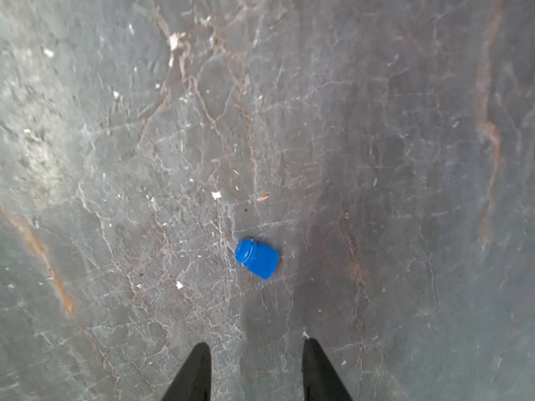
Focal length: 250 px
### Where do I need to move, side to side and up and down, to be pointing at the blue stopper at (257, 256) in mm? Roughly is fine. Say it as you would aloud.
right one millimetre, up six millimetres

### How far past the fingertips, in the pointing direction, is the blue stopper at (257, 256) in mm? Roughly is fine. Say it as you would aloud.
fifty-seven millimetres

